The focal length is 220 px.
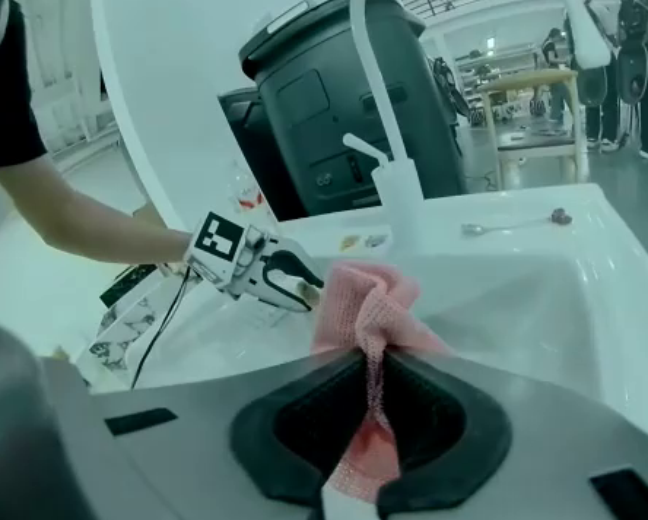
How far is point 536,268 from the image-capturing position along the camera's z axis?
6.67 inches

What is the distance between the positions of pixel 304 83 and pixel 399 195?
0.54m

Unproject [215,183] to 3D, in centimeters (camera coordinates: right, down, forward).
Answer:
(-30.4, -20.0, 57.5)

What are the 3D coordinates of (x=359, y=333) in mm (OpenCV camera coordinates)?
(17, 37, 107)

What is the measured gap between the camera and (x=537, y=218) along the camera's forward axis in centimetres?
18.8

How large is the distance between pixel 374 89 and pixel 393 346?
243 millimetres

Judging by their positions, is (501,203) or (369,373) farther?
(501,203)

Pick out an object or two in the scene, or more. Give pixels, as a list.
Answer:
- pink mesh scrubber (367, 303)

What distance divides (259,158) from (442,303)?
96.8cm

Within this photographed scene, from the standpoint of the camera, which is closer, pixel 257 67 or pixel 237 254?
pixel 237 254

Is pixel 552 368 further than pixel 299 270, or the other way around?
pixel 299 270

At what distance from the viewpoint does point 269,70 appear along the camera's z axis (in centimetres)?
56.4

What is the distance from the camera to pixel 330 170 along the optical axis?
67.0 cm

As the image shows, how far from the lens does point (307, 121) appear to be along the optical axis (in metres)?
0.61

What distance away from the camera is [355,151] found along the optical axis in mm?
591

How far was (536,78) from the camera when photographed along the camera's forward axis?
36.7cm

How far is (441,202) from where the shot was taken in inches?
11.73

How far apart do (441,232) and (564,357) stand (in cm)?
21.0
